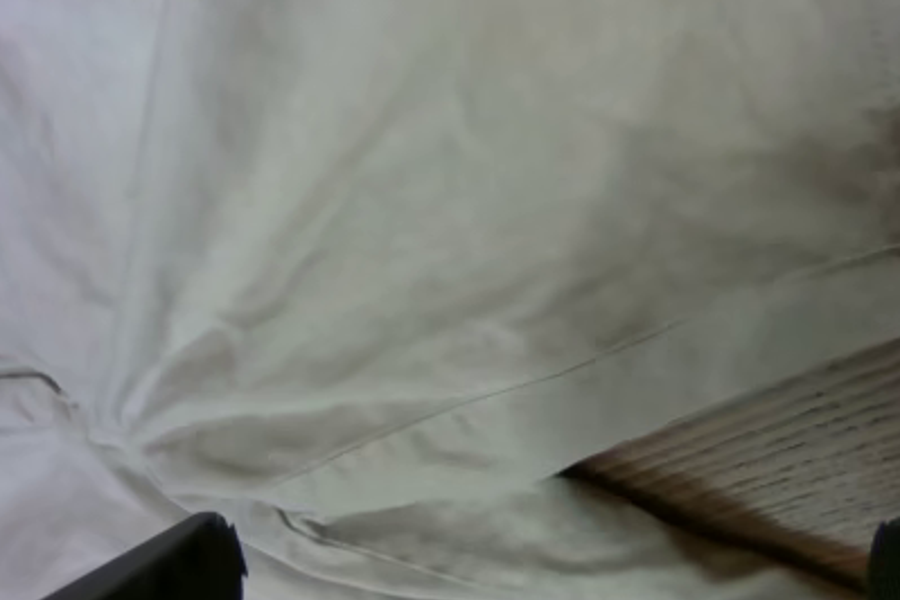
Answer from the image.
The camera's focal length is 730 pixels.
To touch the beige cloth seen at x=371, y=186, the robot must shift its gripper 2.1 inches left, 0.4 inches up and 5.2 inches forward.
